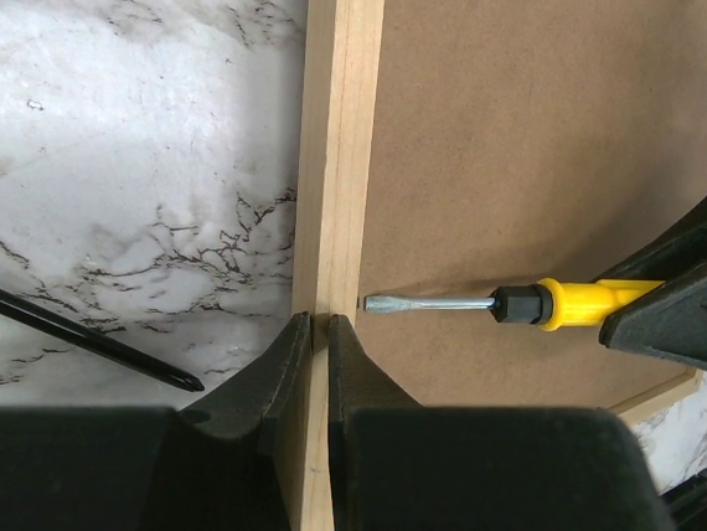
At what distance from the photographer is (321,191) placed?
0.448ft

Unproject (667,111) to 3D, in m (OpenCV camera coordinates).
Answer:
(0.153, -0.075, 0.237)

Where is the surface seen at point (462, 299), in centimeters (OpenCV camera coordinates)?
(4.0, 1.2, 17.9)

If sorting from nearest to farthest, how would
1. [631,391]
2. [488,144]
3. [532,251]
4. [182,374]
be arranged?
[182,374] → [488,144] → [532,251] → [631,391]

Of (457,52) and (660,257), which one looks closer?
(457,52)

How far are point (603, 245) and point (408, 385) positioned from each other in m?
0.123

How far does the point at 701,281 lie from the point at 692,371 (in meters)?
0.219

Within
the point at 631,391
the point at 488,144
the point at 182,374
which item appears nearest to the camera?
the point at 182,374

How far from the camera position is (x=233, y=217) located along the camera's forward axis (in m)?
0.154

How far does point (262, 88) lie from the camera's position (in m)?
0.151

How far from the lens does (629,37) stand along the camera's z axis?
206 millimetres

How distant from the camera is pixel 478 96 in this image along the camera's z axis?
6.69 inches

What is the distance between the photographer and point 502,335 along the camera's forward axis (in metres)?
0.215

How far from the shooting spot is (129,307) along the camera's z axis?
0.141m

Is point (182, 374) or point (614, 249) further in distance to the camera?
point (614, 249)

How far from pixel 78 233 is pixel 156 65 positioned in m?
0.051

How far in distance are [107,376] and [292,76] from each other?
108mm

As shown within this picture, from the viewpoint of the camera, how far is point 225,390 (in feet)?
0.289

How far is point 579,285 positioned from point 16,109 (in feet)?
0.601

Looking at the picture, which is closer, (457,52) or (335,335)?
(335,335)

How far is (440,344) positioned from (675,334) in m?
0.084

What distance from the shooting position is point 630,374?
0.294 meters

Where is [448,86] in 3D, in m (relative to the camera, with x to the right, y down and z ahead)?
(0.032, -0.060, 0.162)
